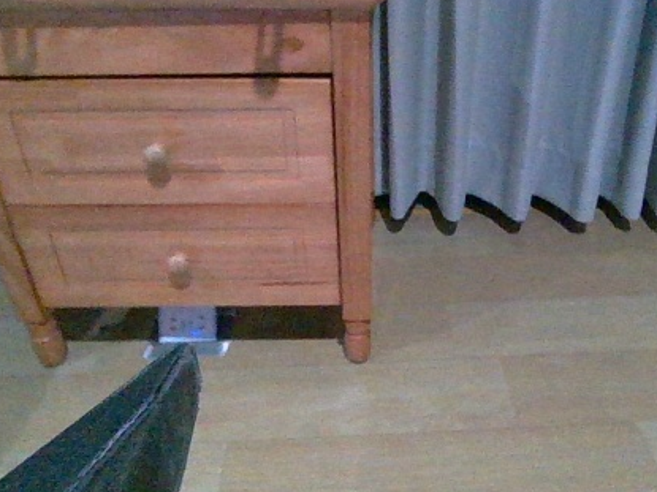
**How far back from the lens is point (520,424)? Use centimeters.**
approx. 79.4 centimeters

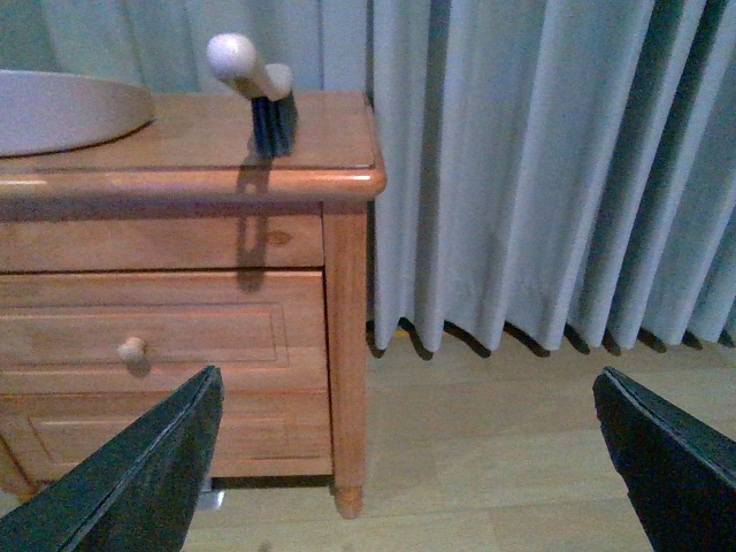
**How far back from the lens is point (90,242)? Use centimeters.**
approx. 40.2 centimeters

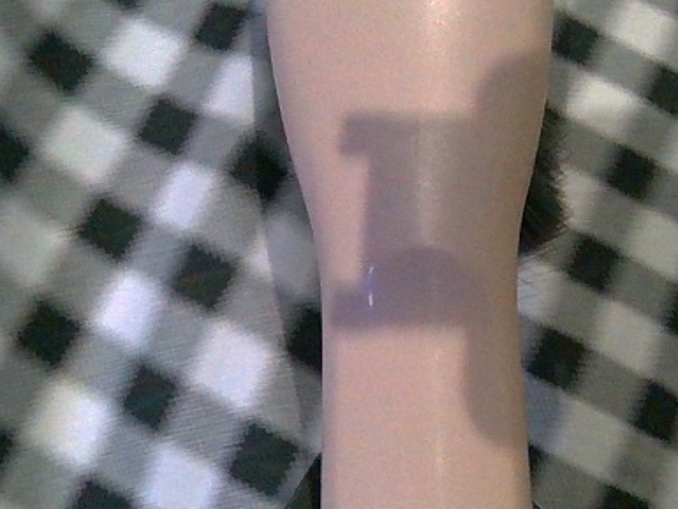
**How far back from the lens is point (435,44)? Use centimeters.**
approx. 8.5 centimeters

